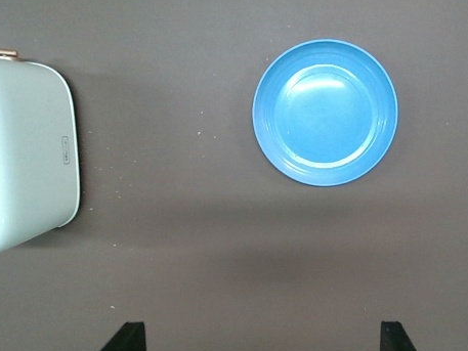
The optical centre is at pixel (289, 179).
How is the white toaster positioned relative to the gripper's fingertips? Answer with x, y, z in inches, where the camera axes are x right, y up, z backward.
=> (-11.6, 2.9, -10.9)
